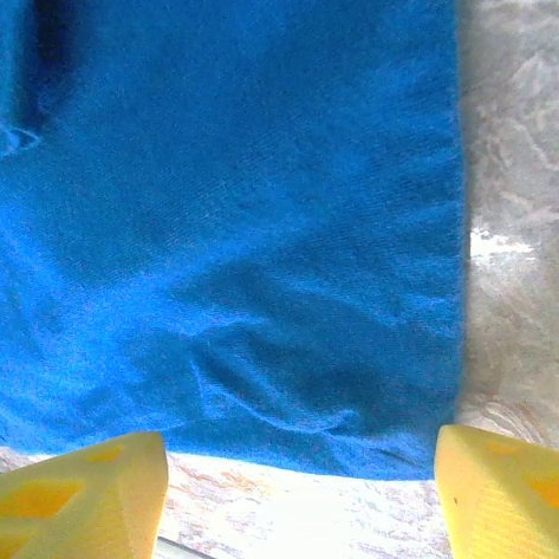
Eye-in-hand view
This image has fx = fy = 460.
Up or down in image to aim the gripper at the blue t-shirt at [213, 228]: up
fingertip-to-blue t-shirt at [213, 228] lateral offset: 2 cm left
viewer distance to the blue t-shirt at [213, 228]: 10 cm
